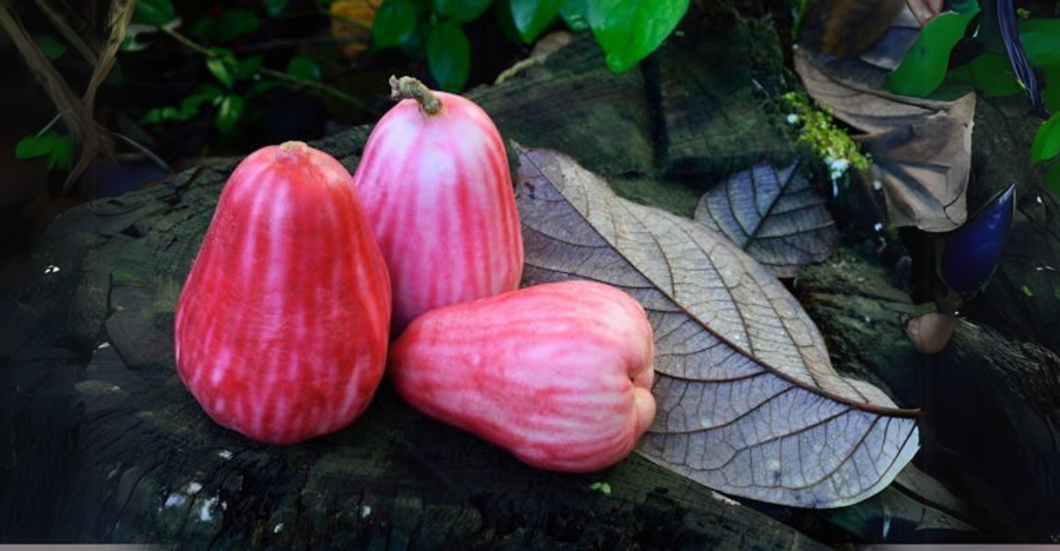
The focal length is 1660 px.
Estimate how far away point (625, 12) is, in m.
0.487
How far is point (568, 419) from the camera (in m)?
0.424
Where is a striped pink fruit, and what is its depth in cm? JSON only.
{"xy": [285, 301], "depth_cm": 41.5}
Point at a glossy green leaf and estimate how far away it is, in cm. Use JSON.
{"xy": [928, 55], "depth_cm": 50.9}
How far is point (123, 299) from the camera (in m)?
0.465
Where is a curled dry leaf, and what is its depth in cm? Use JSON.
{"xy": [717, 350], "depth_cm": 46.7}
